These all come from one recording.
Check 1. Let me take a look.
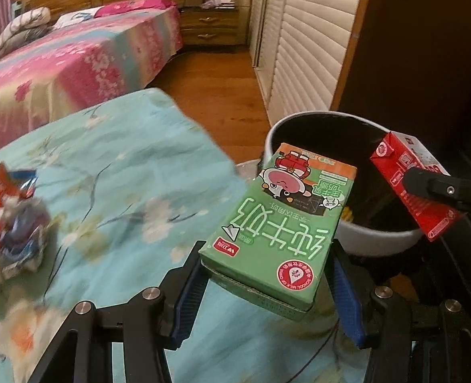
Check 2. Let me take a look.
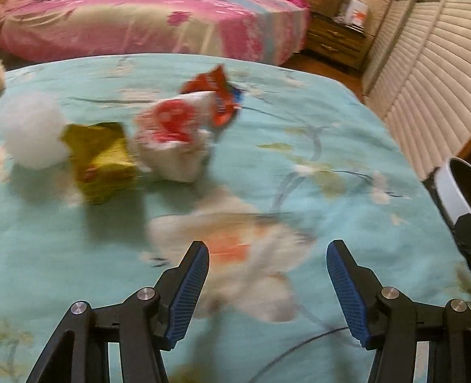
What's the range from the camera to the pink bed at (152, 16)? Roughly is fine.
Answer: 21 in
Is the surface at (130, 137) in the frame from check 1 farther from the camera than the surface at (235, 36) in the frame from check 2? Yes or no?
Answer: No
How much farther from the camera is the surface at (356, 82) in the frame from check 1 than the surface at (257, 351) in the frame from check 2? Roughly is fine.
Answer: 8 in
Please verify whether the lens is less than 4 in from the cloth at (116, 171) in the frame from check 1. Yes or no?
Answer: No
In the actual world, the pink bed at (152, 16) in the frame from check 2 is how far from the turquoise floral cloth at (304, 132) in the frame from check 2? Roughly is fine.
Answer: 23 in
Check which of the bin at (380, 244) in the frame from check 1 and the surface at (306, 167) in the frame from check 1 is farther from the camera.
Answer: The bin at (380, 244) in the frame from check 1
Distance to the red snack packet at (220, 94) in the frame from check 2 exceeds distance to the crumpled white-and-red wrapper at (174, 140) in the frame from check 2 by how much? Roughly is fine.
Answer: 3 in
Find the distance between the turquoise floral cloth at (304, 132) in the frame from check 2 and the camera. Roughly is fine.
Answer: 11 in
